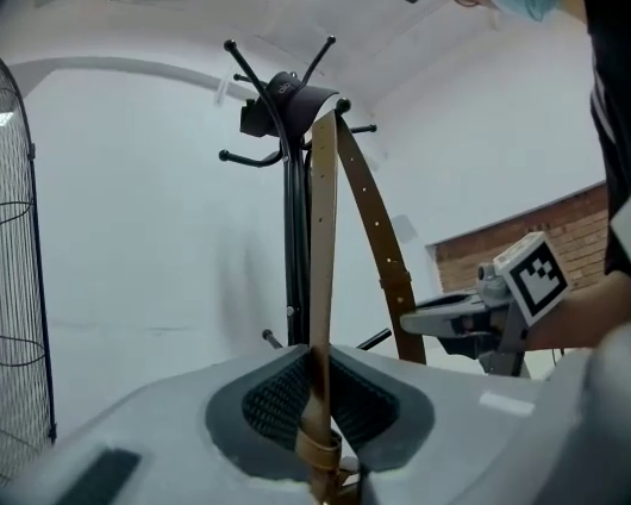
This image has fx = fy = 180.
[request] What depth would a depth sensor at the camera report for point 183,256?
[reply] Roughly 46.9 cm from the viewpoint.
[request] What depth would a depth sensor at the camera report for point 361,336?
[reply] Roughly 80.3 cm from the viewpoint.
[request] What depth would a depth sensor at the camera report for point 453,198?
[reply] Roughly 122.9 cm from the viewpoint.
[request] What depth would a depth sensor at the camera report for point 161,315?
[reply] Roughly 38.8 cm from the viewpoint.
